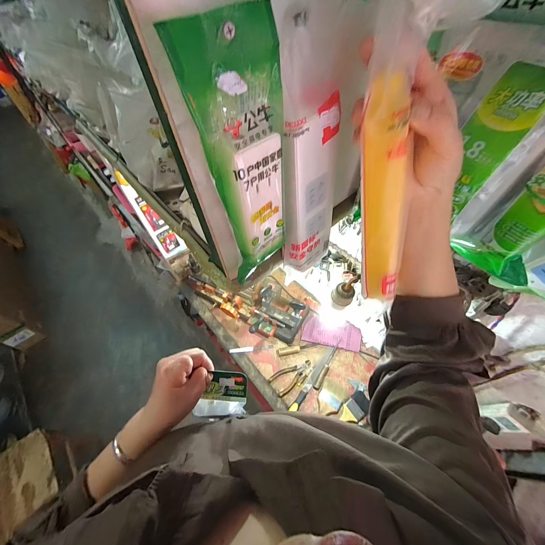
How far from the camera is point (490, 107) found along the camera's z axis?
25.4cm

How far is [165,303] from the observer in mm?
1779

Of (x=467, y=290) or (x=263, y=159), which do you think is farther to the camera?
(x=467, y=290)

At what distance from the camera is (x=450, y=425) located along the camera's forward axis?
0.226 metres

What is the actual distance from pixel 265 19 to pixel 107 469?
1.524 ft

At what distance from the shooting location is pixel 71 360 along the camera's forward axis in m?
1.669

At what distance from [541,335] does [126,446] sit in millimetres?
661

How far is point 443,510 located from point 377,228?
0.216 m

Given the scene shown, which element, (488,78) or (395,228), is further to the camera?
(488,78)

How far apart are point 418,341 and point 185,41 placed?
13.80 inches

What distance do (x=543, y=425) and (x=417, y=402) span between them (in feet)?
1.777

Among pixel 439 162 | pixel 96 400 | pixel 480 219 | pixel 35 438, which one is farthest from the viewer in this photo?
pixel 96 400

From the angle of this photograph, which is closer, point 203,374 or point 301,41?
point 301,41

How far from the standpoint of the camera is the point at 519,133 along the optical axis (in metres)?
0.240

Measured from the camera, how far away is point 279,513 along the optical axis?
7.23 inches

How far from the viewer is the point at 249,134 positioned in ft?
0.517

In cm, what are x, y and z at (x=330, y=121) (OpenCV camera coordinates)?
(4.8, -12.4, 20.2)

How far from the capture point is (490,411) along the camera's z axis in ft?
1.937

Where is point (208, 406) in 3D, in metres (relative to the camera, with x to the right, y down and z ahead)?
(-0.097, 0.205, 0.375)

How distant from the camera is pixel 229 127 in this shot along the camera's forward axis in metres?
0.148

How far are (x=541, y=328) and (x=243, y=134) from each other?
0.570m

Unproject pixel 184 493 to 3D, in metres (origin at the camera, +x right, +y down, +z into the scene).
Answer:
(-0.066, 0.167, 0.185)

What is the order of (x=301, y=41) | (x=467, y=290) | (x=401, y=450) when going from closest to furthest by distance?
(x=301, y=41) < (x=401, y=450) < (x=467, y=290)
